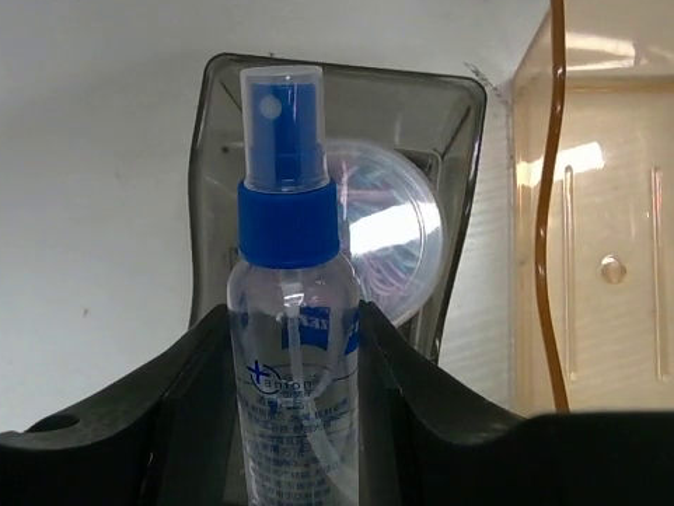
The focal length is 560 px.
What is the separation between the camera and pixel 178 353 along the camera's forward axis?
106 mm

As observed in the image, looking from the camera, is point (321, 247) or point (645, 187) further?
point (645, 187)

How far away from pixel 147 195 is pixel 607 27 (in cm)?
17.2

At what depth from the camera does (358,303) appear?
0.14 m

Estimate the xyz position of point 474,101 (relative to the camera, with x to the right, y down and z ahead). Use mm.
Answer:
(52, -57, 209)

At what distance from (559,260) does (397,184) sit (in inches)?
3.41

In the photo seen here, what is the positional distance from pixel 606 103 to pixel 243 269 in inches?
6.27

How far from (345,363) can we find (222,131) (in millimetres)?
123

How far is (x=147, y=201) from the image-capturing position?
219 millimetres

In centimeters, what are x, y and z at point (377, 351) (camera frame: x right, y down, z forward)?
(0.8, 1.9, 10.8)

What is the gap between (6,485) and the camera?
44mm

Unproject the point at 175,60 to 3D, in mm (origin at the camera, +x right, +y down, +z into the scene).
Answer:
(-66, -79, 223)

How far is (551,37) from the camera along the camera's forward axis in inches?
5.94

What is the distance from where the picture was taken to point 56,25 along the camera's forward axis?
22.7cm

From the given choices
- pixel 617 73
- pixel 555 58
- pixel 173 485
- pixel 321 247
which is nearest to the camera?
pixel 173 485

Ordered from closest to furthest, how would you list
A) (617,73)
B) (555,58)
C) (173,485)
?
1. (173,485)
2. (555,58)
3. (617,73)

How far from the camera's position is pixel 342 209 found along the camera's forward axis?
15.4cm

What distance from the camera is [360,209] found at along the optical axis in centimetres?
15.4

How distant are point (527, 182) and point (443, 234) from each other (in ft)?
0.23

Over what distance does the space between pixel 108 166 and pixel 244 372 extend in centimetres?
13.0

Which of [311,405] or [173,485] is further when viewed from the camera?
[311,405]

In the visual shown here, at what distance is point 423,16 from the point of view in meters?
0.22

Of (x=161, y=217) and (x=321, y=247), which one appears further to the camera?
(x=161, y=217)
